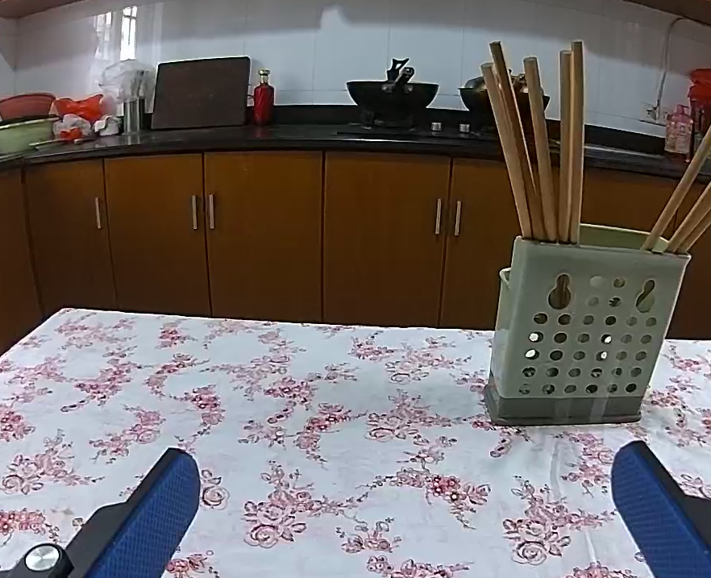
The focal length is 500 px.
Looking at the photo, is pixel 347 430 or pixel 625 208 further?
pixel 625 208

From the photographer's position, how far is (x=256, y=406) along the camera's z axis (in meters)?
0.37

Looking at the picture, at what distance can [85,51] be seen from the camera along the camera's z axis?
1.91 m

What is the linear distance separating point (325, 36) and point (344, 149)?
743 millimetres

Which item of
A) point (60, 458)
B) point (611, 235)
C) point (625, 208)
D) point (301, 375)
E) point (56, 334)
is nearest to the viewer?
point (60, 458)

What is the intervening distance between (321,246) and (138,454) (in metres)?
1.26

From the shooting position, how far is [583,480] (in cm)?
28.6

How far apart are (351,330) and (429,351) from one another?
0.258 feet

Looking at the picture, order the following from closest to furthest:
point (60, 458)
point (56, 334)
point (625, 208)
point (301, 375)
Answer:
1. point (60, 458)
2. point (301, 375)
3. point (56, 334)
4. point (625, 208)

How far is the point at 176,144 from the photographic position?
146.8 centimetres

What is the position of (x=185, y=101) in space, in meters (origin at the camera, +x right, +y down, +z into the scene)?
(-0.720, -0.780, 1.891)

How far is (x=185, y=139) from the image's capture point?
58.99 inches

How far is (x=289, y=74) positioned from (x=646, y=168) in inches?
55.34

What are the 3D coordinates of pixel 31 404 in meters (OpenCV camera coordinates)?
(-0.271, 0.091, 0.340)

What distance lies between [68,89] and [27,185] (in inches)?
28.92

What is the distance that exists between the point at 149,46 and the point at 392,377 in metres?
2.10

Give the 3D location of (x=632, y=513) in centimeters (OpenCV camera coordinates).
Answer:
(6.2, 5.1, 9.2)

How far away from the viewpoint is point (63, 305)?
1.67 meters

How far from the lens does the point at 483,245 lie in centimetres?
150.9

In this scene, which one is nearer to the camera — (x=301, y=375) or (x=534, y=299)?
(x=534, y=299)

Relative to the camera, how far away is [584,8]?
1.71 metres

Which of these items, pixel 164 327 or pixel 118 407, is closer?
pixel 118 407

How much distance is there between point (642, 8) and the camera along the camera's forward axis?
166.9 cm
